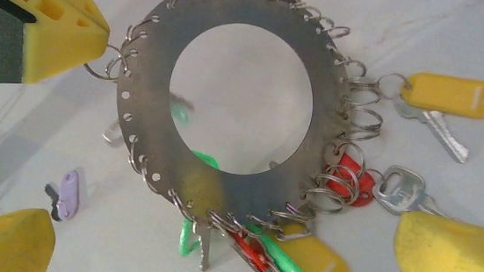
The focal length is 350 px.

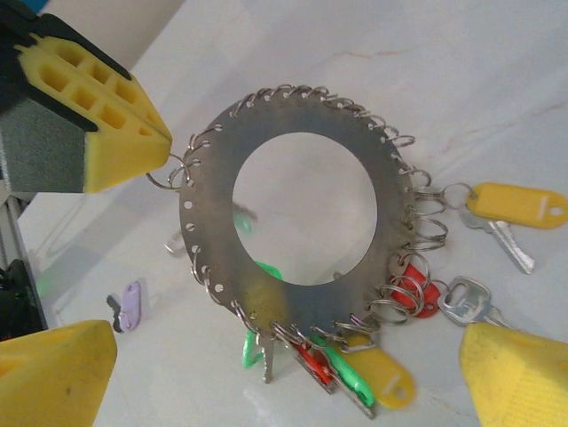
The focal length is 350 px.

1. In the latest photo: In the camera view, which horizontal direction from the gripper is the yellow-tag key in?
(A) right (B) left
(A)
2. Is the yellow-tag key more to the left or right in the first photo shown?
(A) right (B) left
(A)
